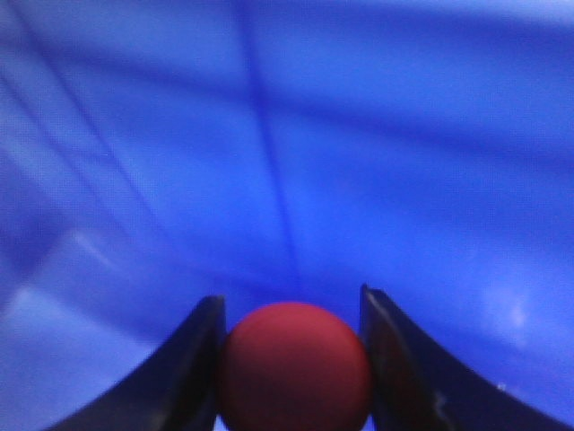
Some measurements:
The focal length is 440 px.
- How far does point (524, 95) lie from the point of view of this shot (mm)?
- Depth: 78 millimeters.
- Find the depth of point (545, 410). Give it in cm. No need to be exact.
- 17 centimeters, roughly.
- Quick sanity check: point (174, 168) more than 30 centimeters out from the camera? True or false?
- False
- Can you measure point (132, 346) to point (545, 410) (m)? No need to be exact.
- Around 0.17 meters, point to point.
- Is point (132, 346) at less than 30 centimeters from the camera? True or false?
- True
